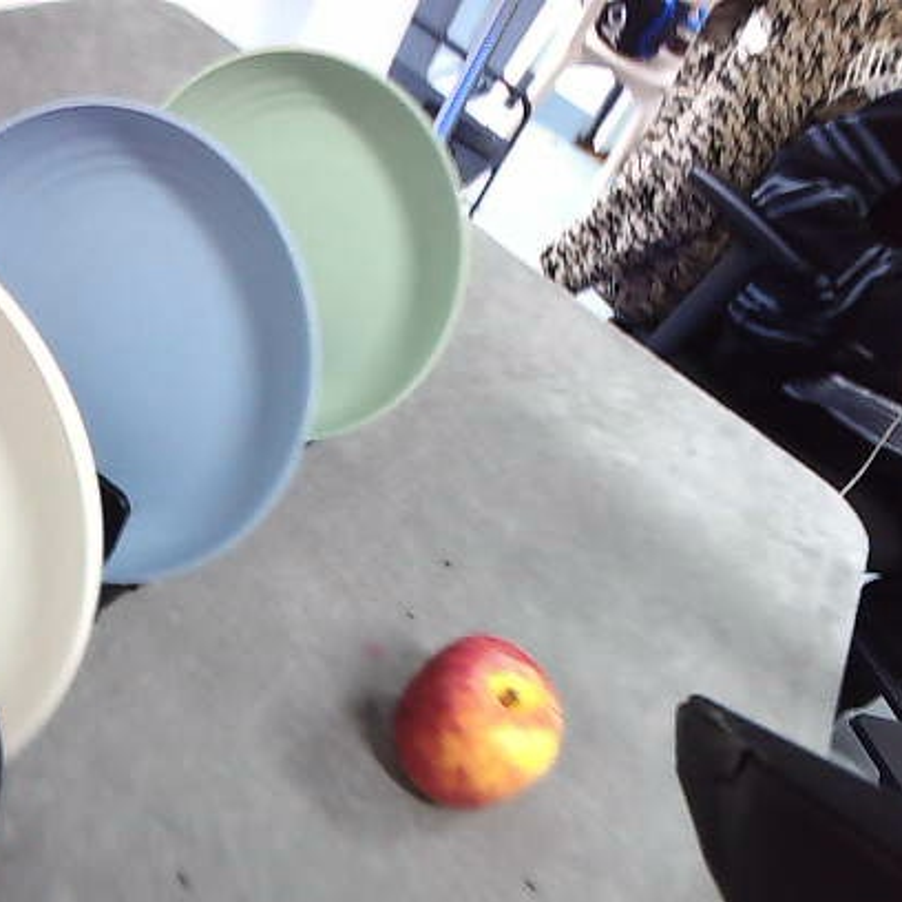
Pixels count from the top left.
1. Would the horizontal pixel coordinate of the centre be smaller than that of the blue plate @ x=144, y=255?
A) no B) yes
A
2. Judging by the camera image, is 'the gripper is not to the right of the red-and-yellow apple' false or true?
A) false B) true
B
